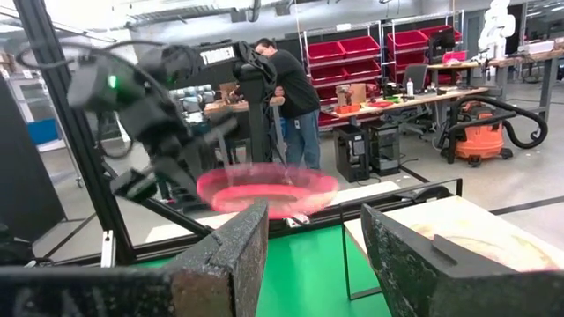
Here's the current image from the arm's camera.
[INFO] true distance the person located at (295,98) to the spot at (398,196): 6.3 ft
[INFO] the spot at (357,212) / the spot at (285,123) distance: 6.9 ft
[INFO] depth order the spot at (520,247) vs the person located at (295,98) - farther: The person located at (295,98)
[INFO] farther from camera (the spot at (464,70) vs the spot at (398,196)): The spot at (464,70)
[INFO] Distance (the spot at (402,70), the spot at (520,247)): 13.4 ft
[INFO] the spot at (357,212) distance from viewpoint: 2.3 ft
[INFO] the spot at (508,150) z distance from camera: 8.8 ft
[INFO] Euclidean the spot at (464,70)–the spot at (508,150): 4.0 ft
